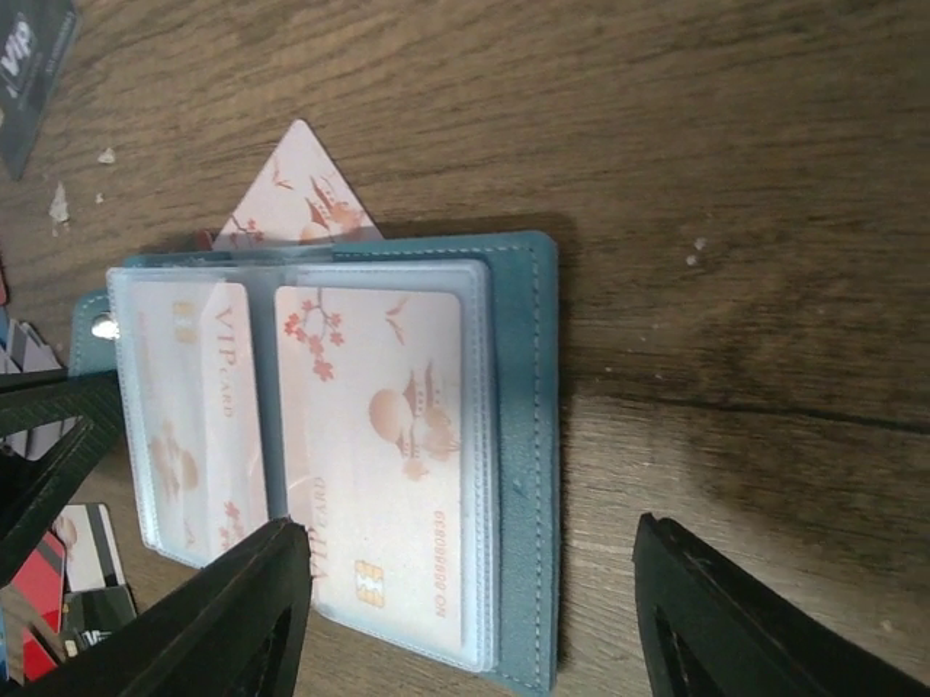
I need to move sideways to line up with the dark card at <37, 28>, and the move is 16 centimetres to the left.
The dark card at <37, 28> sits 21 centimetres from the camera.
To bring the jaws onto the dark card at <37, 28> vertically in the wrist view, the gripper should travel 9 centimetres up.
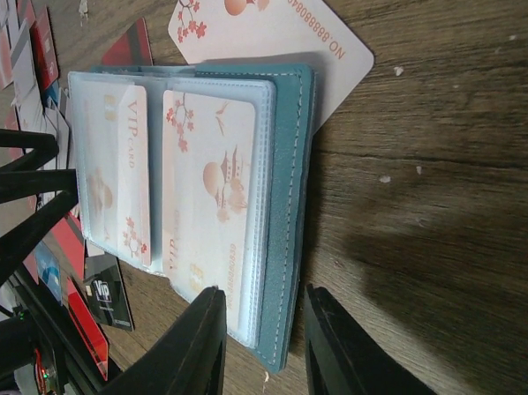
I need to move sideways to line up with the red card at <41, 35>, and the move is 18 centimetres to the left.
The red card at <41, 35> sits 27 centimetres from the camera.
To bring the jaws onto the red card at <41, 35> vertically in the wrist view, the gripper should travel 6 centimetres up.
